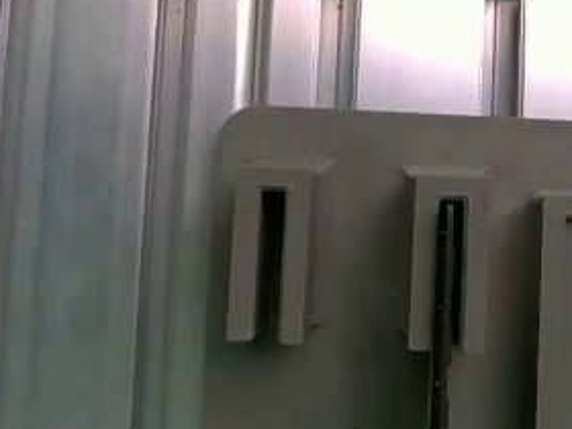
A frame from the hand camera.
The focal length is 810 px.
[request] depth of point [264, 158]
(in inches)
[reply] 7.4 in
[request] Less than 3 in between the lens and point [407, 248]? Reply YES or NO.
[reply] NO
[request] How much is the distance from point [407, 248] to point [191, 366]? (in inches)
[reply] 2.2 in
